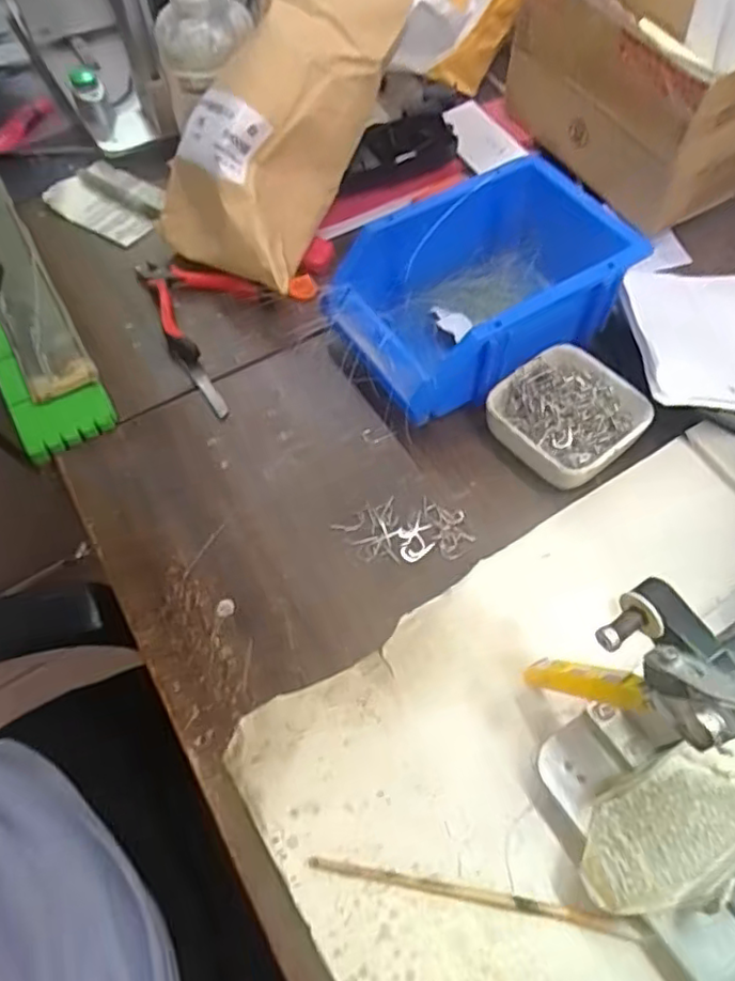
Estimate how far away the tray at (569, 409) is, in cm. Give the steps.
Edges: (520, 366), (614, 461)
Physical size across the view ≈ 8.5 cm
Size in pixels = sqrt((614 - 520)^2 + (461 - 366)^2) = 134 px
Focal length ≈ 690 px
Depth = focal length * physical size / size in pixels = 690 * 8.5 / 134 = 43.8 cm
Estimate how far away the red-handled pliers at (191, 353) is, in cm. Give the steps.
Edges: (256, 285), (216, 417)
Physical size across the view ≈ 10.2 cm
Size in pixels = sqrt((256 - 216)^2 + (417 - 285)^2) = 138 px
Depth = focal length * physical size / size in pixels = 690 * 10.2 / 138 = 51.0 cm
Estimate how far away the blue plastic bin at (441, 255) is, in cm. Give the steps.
Edges: (359, 357), (617, 216)
Physical size across the view ≈ 19.5 cm
Size in pixels = sqrt((617 - 359)^2 + (357 - 216)^2) = 294 px
Depth = focal length * physical size / size in pixels = 690 * 19.5 / 294 = 45.8 cm
